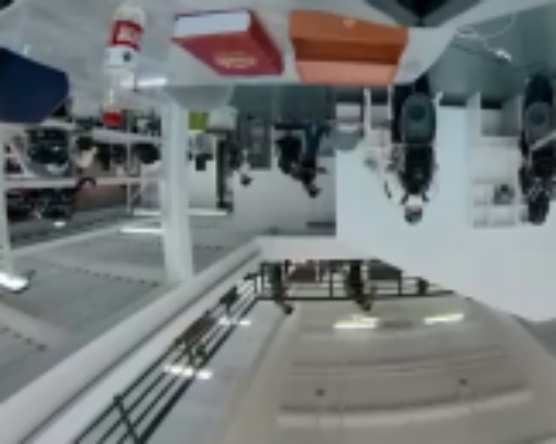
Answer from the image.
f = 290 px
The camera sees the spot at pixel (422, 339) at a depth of 19 feet.
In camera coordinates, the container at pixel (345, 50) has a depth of 2 feet.
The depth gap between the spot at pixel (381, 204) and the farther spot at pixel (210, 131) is 7 feet.
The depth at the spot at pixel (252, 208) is 20 feet.
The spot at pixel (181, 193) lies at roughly 12 feet from the camera.
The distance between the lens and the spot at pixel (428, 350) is 19 feet.
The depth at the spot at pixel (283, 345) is 20 feet.
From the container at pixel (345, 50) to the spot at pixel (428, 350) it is 22 feet.
